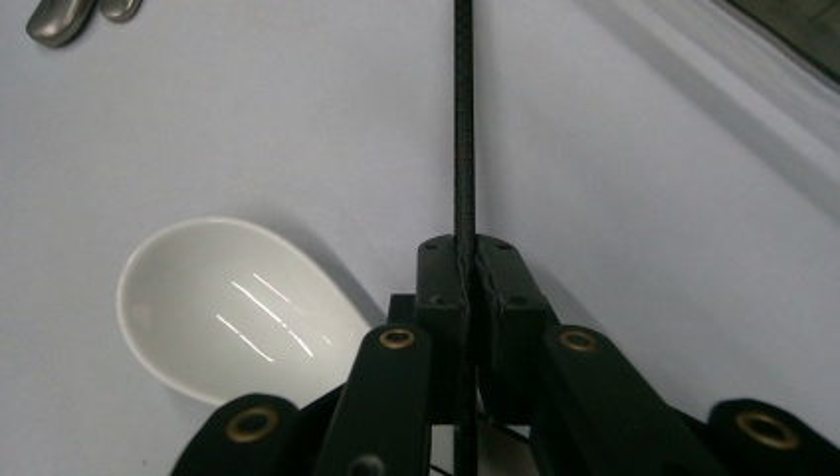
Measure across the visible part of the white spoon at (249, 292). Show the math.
Actual span ≈ 4.1 cm
Endpoints: (198, 397), (278, 236)
Apparent span = √((278 − 198)² + (397 − 236)²) = 180 px
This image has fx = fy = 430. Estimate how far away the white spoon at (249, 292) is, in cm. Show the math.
Distance from the camera = focal length × actual span ÷ apparent span = 430 × 4.1 ÷ 180 = 9.8 cm
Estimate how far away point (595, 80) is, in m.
0.128
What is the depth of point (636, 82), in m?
0.126
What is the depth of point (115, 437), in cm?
11.2
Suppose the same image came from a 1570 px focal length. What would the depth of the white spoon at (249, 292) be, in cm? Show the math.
Distance from the camera = focal length × actual span ÷ apparent span = 1570 × 4.1 ÷ 180 = 35.8 cm
